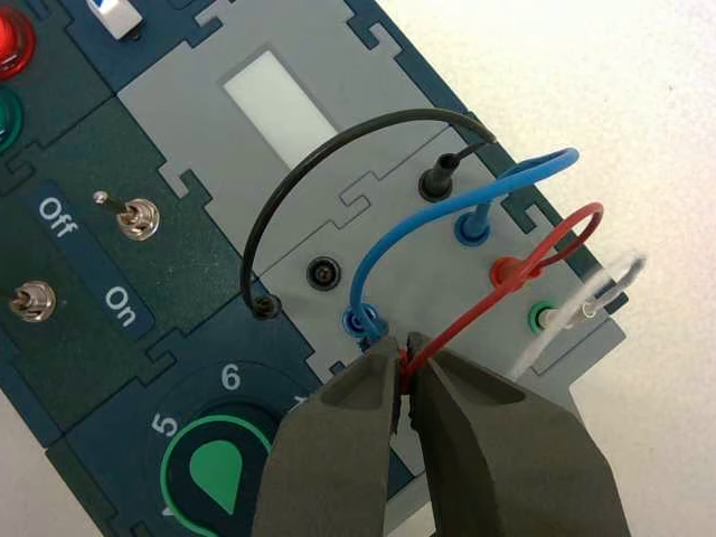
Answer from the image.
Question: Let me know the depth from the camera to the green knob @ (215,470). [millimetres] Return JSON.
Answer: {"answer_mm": 165}

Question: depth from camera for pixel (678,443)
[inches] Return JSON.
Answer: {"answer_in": 10.2}

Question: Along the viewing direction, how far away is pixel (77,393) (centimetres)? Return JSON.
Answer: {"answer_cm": 19.2}

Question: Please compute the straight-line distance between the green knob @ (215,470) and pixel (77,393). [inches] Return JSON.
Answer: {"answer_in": 2.8}

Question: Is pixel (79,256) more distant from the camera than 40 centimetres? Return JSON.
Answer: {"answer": false}

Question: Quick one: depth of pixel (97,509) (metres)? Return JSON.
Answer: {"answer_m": 0.187}

